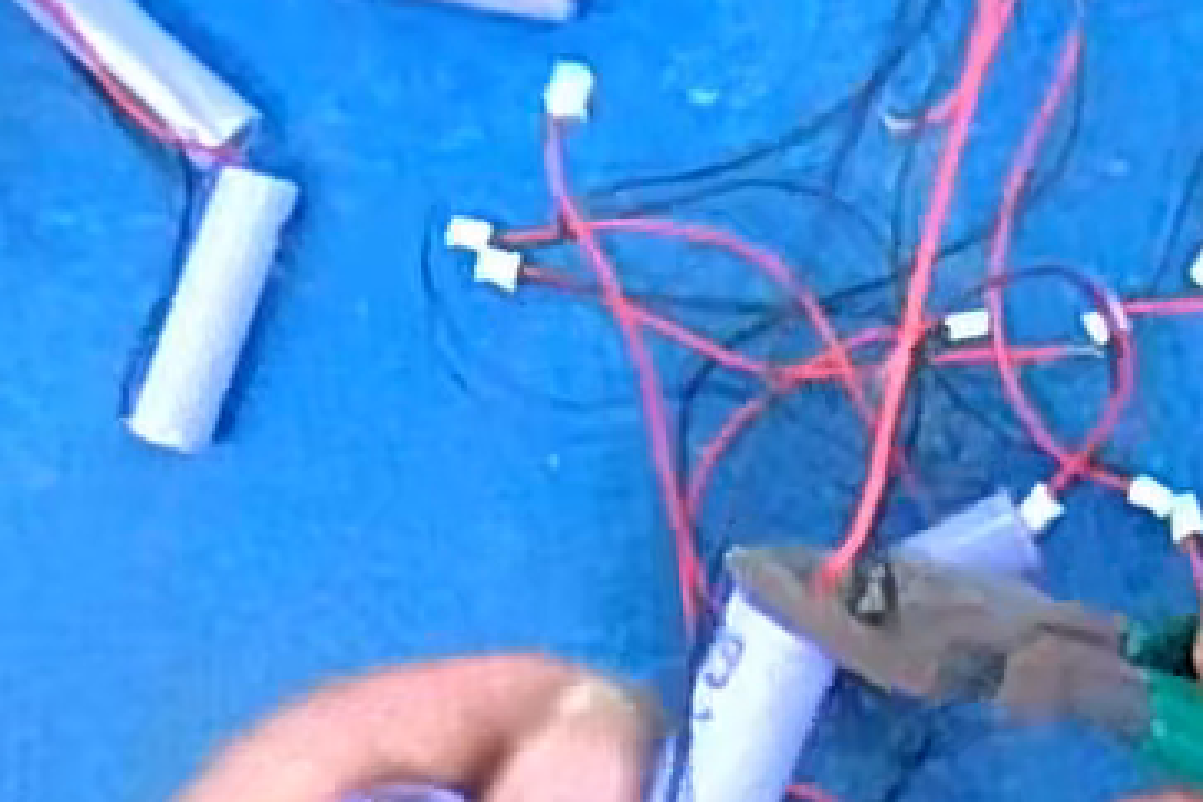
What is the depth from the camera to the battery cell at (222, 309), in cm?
37.5
